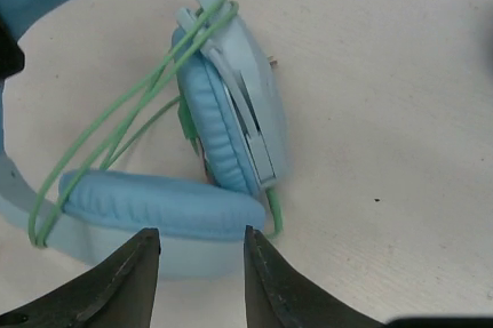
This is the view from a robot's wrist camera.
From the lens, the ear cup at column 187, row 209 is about 22.0 centimetres away.
